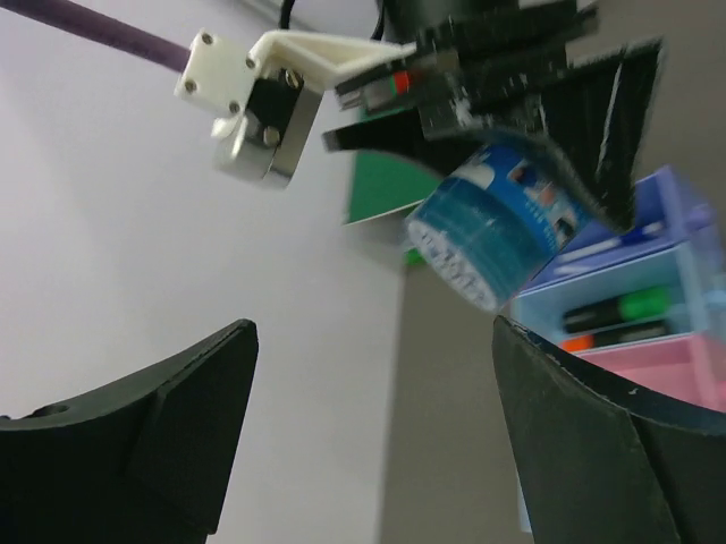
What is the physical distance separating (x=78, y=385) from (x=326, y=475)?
33.5 centimetres

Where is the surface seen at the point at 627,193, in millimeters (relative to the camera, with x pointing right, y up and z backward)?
(114, 35, -193)

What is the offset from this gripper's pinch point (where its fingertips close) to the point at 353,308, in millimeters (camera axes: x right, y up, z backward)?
(-26, -39, -568)

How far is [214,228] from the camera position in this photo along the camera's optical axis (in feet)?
2.023

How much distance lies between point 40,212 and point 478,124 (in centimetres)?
54.3

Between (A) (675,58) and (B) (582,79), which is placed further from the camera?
(A) (675,58)

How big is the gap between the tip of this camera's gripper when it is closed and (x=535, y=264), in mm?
95

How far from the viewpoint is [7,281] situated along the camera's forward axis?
46.8 cm

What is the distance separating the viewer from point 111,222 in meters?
0.541

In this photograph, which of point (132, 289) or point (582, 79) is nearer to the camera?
point (582, 79)

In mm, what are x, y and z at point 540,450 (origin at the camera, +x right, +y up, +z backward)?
(41, -42, -104)

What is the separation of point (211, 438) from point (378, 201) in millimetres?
581

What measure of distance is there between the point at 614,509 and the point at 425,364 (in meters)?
0.603

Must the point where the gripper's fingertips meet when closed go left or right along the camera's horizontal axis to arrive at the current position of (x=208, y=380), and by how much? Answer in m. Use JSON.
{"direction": "left", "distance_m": 0.040}

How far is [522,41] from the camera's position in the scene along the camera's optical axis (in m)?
0.168

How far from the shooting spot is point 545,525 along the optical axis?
102mm

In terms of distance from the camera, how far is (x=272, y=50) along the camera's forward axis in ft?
0.492

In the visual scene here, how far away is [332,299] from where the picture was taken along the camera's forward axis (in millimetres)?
699

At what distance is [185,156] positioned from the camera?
61.7cm

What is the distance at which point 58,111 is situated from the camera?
0.536m

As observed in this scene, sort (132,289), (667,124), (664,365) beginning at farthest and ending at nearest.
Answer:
(132,289)
(667,124)
(664,365)

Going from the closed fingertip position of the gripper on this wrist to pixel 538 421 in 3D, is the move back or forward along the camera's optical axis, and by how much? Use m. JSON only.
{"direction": "back", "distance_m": 0.044}

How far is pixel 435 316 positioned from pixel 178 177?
420 mm

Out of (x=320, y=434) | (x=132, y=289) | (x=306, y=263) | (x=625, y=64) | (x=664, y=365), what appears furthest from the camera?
(x=306, y=263)

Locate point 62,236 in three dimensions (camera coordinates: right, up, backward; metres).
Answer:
(-0.354, 0.042, -0.507)

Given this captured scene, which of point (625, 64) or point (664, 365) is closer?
point (625, 64)

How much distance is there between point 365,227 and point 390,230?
2.18 inches
